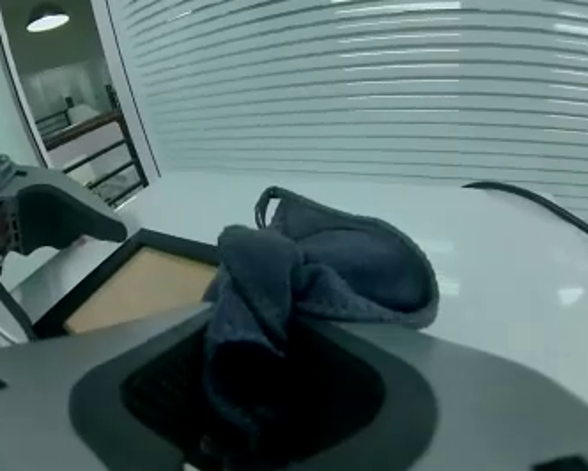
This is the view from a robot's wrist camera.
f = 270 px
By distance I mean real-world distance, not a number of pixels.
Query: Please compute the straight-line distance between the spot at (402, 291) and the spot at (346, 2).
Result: Approximately 36.4 centimeters.
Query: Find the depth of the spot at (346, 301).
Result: About 10.1 centimeters.
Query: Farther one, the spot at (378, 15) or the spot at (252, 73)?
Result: The spot at (252, 73), by depth.
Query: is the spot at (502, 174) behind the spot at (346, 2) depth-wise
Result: yes
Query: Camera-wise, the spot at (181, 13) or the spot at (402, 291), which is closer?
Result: Closer: the spot at (402, 291)
